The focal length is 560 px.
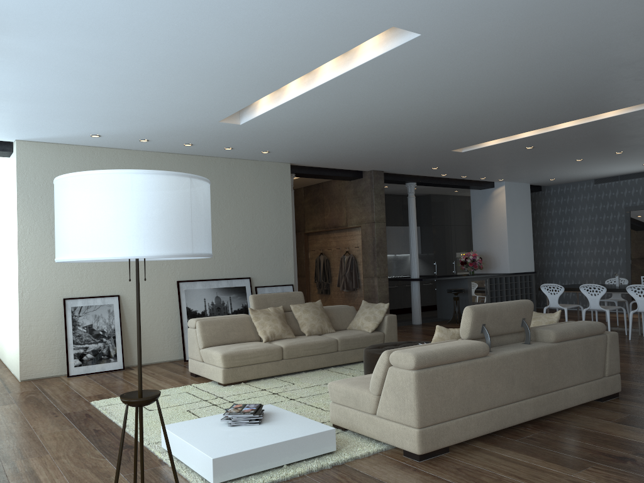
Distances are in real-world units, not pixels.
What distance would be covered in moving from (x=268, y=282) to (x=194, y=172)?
2.08 meters

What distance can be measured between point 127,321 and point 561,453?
5798 millimetres

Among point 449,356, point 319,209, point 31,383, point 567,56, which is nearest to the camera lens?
point 449,356

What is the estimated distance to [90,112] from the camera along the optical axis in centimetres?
592

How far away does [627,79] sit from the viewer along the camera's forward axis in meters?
5.46

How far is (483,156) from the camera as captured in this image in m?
9.30

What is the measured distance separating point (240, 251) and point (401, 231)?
21.4ft

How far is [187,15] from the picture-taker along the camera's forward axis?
3.72 meters

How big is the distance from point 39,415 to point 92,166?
11.5 ft

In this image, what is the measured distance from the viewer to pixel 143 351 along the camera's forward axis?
7.72 meters

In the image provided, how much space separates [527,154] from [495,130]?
7.02 feet

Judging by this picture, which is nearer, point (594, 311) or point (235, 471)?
point (235, 471)

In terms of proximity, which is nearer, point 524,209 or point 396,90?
point 396,90

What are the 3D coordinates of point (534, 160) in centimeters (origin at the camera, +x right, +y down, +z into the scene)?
(375, -144, 986)

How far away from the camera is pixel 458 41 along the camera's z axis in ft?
14.2

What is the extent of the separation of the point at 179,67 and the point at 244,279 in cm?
446

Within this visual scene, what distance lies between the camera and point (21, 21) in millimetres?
3724

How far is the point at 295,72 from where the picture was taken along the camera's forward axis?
16.1ft

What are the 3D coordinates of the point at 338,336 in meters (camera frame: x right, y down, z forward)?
(0.20, 1.20, 7.02)

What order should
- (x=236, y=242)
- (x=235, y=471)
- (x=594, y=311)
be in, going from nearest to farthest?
(x=235, y=471)
(x=236, y=242)
(x=594, y=311)

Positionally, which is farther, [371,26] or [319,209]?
[319,209]

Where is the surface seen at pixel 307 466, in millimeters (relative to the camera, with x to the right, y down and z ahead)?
(-90, 1431, 3549)

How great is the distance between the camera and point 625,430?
4.10 metres
